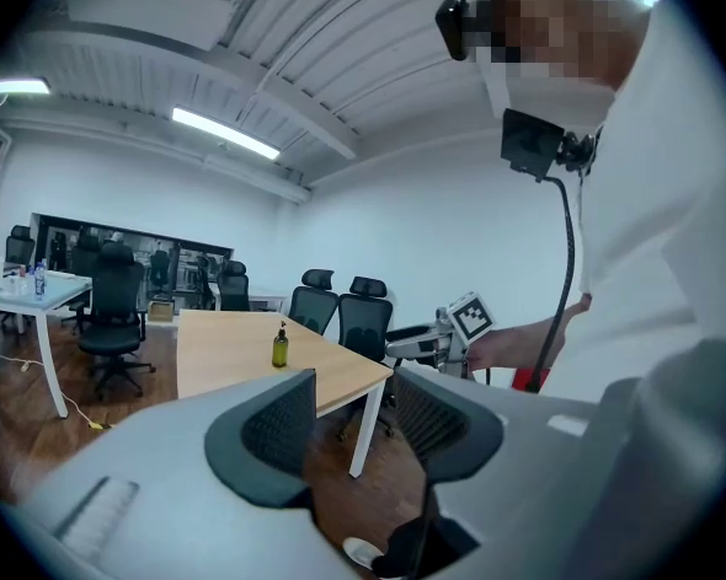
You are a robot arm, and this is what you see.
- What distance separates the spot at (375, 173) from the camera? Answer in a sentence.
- The z-distance from the camera to the spot at (375, 173) is 1.59m.
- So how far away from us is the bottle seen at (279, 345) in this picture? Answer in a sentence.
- From the viewpoint of this photo, the bottle seen at (279, 345) is 0.58m away.
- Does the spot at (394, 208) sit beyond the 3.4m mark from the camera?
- No
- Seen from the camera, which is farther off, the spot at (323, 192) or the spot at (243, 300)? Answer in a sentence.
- When the spot at (323, 192) and the spot at (243, 300) are compared by camera distance, the farther is the spot at (323, 192).
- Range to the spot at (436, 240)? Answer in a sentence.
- The camera sees the spot at (436, 240) at a depth of 1.22m.
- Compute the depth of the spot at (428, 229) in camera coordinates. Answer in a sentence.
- In this image, the depth of the spot at (428, 229) is roughly 1.26m.
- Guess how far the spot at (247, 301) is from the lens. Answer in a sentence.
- From where the picture was taken, the spot at (247, 301) is about 1.72m away.
